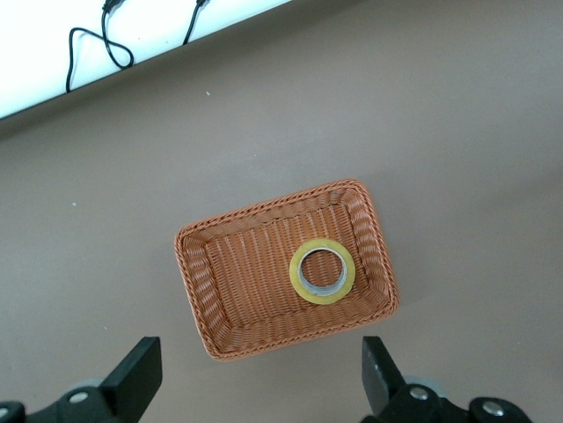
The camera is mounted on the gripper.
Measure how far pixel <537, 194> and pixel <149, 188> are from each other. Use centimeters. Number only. 72.0
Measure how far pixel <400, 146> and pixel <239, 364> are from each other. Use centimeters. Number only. 50.4
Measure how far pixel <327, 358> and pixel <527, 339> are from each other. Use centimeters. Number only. 36.6
